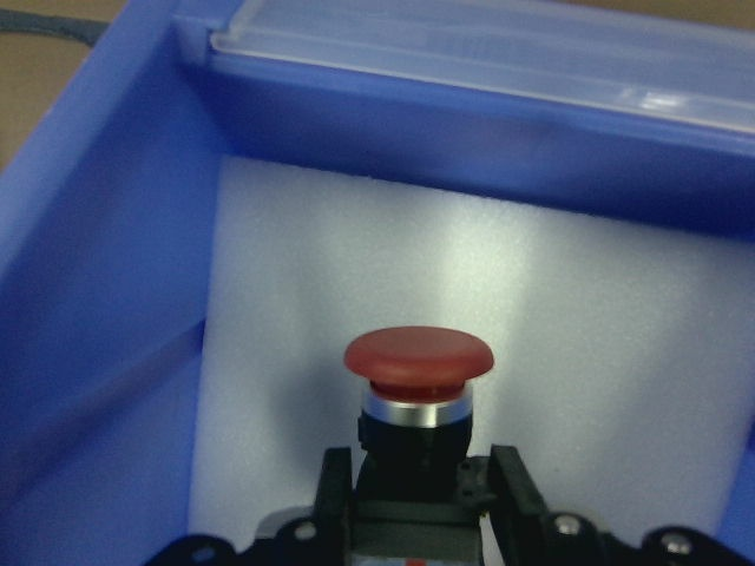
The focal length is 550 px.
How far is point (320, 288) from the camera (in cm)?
17.0
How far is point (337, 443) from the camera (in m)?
0.180
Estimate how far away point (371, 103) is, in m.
0.126
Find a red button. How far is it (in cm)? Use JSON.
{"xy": [409, 362], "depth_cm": 13.7}
